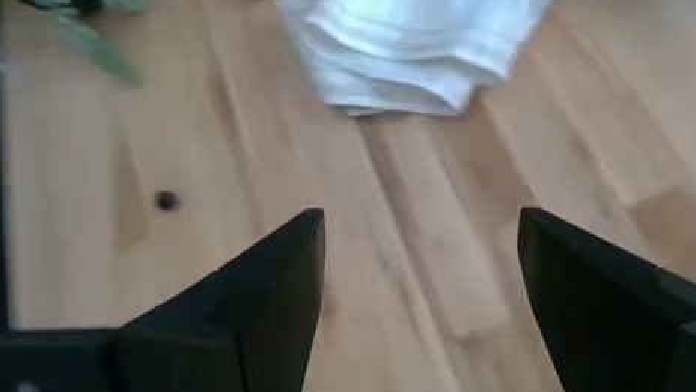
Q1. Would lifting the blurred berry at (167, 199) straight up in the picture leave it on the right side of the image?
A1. no

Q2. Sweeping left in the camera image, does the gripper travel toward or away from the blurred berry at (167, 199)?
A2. toward

